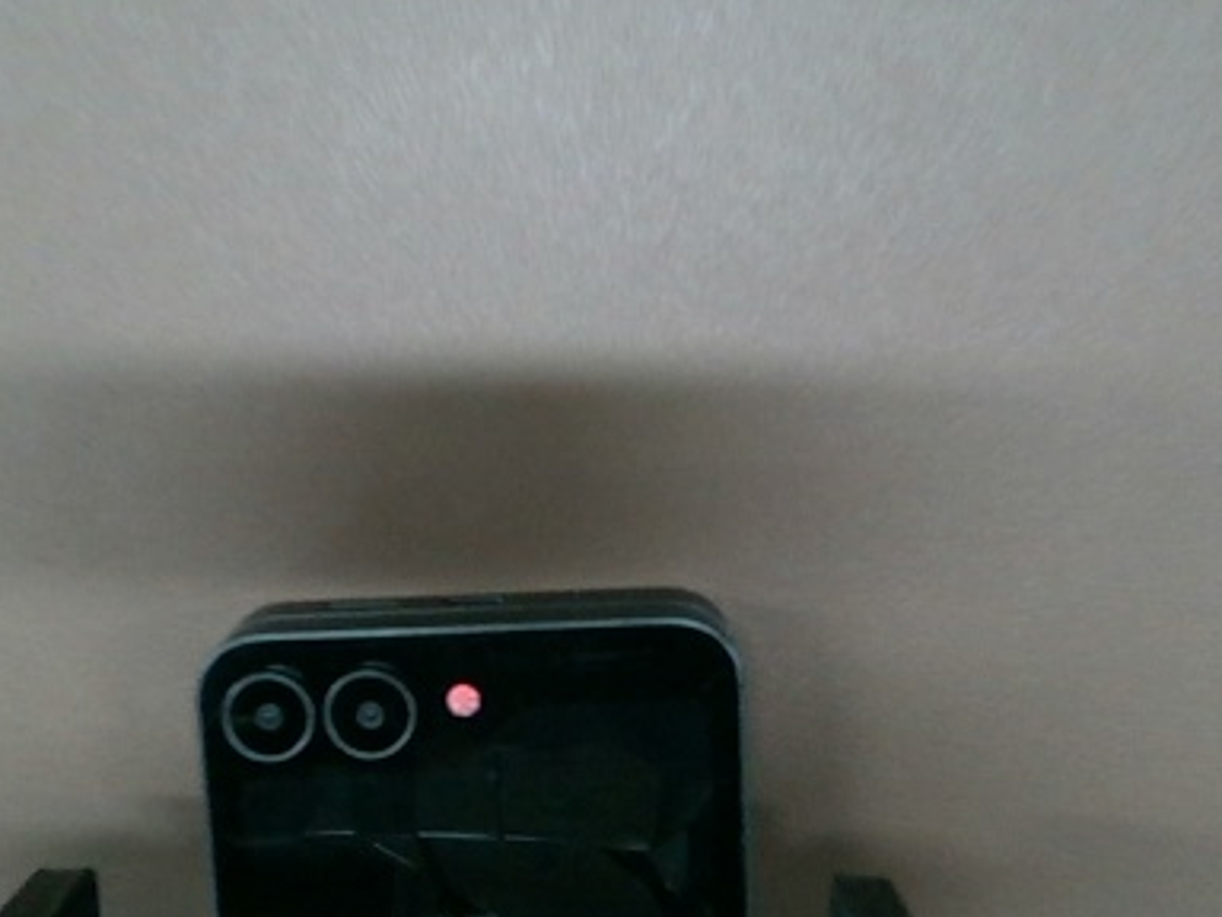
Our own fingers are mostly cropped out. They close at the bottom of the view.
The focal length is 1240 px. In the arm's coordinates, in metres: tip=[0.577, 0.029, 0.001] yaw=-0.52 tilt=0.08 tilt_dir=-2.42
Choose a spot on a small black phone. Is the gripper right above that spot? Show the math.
Small black phone: pixel (478, 902)
Where the gripper would land: (467, 903)
Gap right in the picture ~ 0.004 m
Gap up in the picture ~ 0.011 m
Picture right, in the arm's axes = (cos(yaw), sin(yaw)) = (cos(-0.52), sin(-0.52)) = (0.868, -0.497)
Picture up, in the arm's axes = (-sin(yaw), cos(yaw)) = (0.497, 0.868)
Move = gap right * picture right + gap up * picture up = 0.004 * (0.868, -0.497) + 0.011 * (0.497, 0.868) = (0.009, 0.008) m
Target = tip + move = (0.577, 0.029) + (0.009, 0.008) = (0.586, 0.037) m
Distance to move = sqrt(0.009**2 + 0.008**2) = 0.012 m
Lined up (within 0.02 m)? 0.012 < 0.02, so yes
